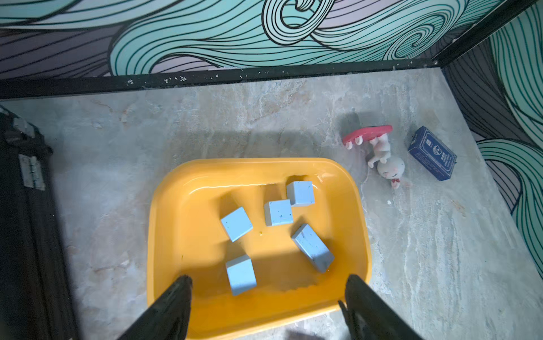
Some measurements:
To be in line with the cube at pixel (x=306, y=238), the fingertips should slide 5 centimeters right.
The fingertips would come level with the cube at pixel (x=306, y=238) after a forward move of 14 centimeters.
